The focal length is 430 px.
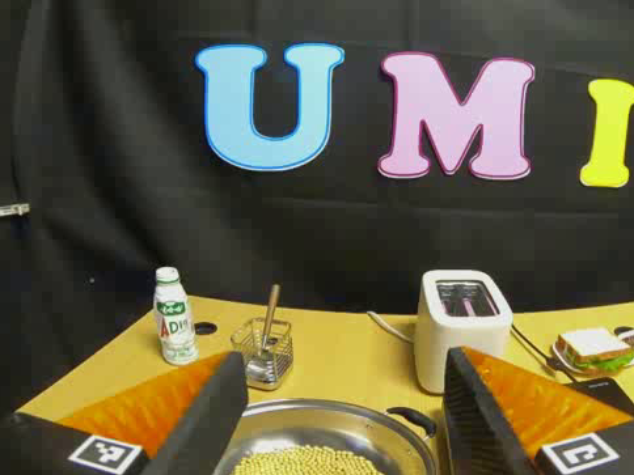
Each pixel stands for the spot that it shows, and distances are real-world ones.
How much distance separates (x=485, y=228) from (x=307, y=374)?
559 mm

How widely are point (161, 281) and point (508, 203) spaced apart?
77.3 cm

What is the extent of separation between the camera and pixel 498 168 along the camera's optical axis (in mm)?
895

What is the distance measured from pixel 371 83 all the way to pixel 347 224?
1.210ft

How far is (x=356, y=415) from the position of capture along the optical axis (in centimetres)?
49.5

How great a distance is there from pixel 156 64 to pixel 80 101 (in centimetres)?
23.7

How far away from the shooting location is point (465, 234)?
3.081 feet

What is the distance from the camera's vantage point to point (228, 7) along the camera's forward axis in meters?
0.833

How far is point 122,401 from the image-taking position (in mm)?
119

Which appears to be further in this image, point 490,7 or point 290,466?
point 490,7

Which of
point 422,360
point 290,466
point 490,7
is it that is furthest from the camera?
point 490,7

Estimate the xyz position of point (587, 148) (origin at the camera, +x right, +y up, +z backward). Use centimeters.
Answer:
(68.1, 22.6, -87.5)

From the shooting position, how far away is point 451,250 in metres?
0.949

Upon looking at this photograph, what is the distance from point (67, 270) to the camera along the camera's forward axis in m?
0.966

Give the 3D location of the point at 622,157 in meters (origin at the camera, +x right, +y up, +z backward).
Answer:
(0.803, 0.200, -0.872)

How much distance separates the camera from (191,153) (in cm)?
92.2

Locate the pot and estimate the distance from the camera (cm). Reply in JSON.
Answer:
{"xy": [317, 474], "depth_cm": 43.8}

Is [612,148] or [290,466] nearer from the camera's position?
[290,466]
